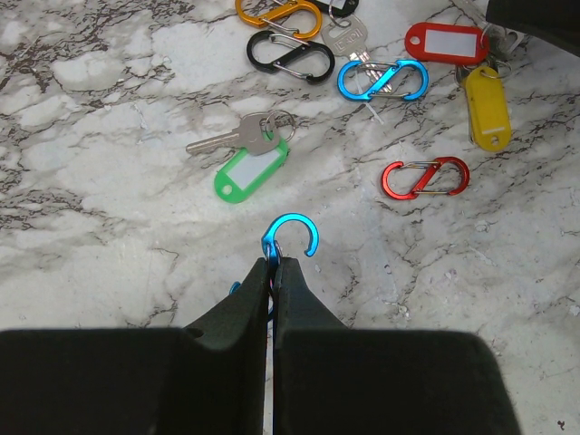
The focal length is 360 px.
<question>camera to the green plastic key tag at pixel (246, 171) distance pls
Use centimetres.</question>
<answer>It's about 20cm away.</answer>
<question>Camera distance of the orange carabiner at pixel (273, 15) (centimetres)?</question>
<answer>20cm from the camera.</answer>
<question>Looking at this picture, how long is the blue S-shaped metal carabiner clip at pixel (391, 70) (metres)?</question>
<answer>It's 0.05m long.</answer>
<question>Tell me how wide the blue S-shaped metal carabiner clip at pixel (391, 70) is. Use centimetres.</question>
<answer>I'd say 2cm.</answer>
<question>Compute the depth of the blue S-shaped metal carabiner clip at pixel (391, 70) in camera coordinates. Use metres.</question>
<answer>Maybe 0.20m.</answer>
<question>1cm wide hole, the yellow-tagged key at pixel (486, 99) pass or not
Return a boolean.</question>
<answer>false</answer>
